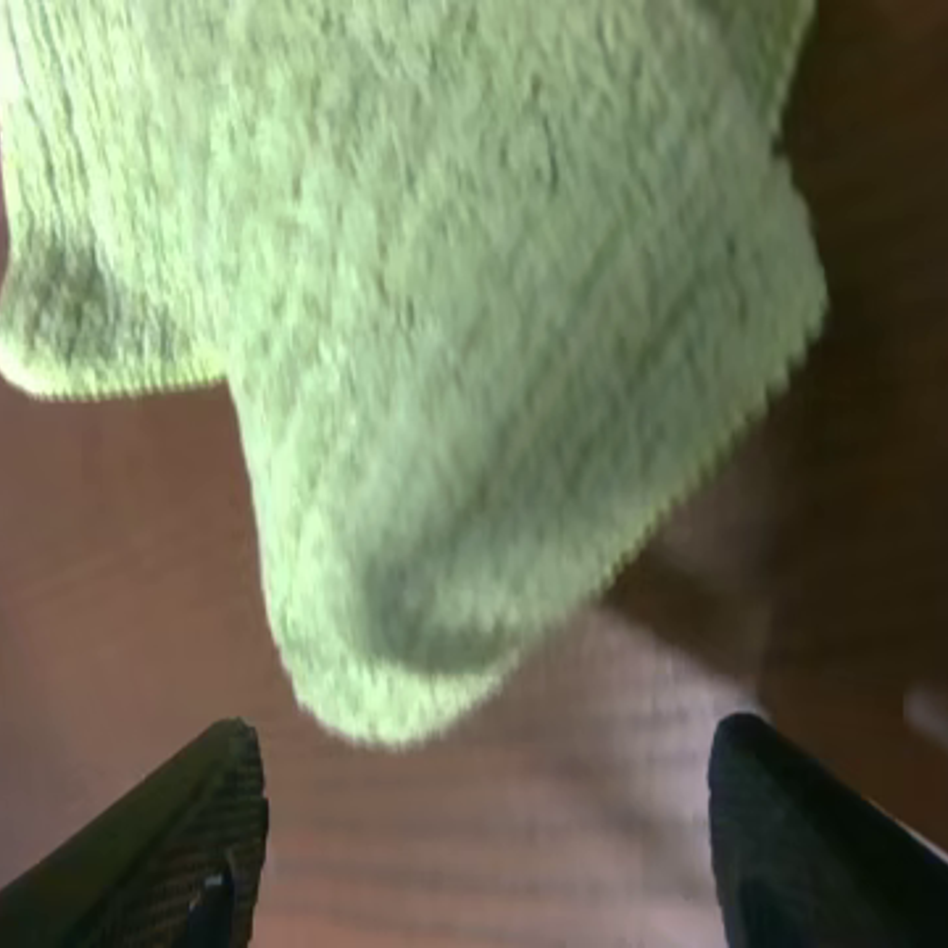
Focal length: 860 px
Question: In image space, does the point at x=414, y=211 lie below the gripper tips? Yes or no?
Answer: no

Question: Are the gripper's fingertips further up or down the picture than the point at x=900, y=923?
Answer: up

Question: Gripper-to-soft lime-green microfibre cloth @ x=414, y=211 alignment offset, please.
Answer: left by 1 centimeter / up by 6 centimeters

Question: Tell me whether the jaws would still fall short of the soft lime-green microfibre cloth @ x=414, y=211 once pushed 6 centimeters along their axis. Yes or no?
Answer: no

